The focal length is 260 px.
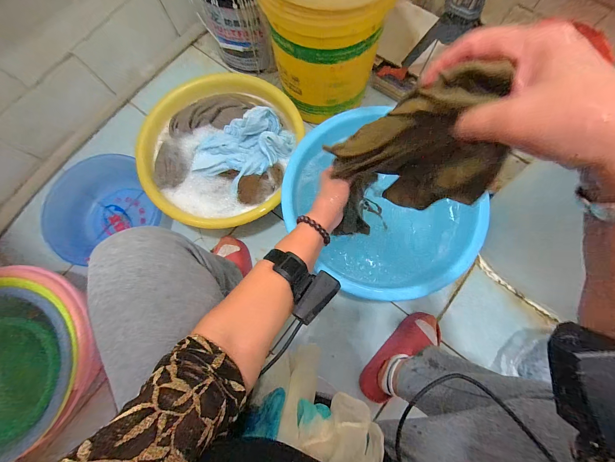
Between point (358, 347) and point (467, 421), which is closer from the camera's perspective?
point (467, 421)

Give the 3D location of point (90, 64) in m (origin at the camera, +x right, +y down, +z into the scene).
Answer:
(-0.645, -0.493, 0.771)

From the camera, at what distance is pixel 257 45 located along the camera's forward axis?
2.578 ft

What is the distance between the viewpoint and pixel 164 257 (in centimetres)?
27.3

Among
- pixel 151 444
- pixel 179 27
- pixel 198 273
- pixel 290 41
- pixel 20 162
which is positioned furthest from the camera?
pixel 179 27

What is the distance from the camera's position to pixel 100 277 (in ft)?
0.82

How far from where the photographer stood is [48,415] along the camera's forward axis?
530 millimetres

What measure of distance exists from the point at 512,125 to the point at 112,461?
31.6 cm

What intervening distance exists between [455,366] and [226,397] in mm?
458

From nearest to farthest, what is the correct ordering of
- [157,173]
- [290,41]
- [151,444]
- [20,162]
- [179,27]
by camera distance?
[151,444] < [290,41] < [157,173] < [20,162] < [179,27]

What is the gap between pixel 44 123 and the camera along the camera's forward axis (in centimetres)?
75.0

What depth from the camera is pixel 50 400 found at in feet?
1.76

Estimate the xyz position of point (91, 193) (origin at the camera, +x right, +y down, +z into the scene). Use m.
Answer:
(-0.629, -0.108, 0.756)

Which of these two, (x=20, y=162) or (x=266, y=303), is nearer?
(x=266, y=303)

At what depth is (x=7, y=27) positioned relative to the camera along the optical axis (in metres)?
0.63

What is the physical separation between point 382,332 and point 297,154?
0.50 meters

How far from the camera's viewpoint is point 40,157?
768 mm

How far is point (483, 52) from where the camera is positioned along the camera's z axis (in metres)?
0.18

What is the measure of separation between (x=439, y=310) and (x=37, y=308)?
0.99 metres

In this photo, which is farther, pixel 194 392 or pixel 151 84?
pixel 151 84

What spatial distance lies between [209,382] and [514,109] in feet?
0.99

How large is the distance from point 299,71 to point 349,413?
28.23 inches

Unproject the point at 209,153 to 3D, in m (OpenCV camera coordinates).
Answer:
(-0.256, -0.204, 0.681)
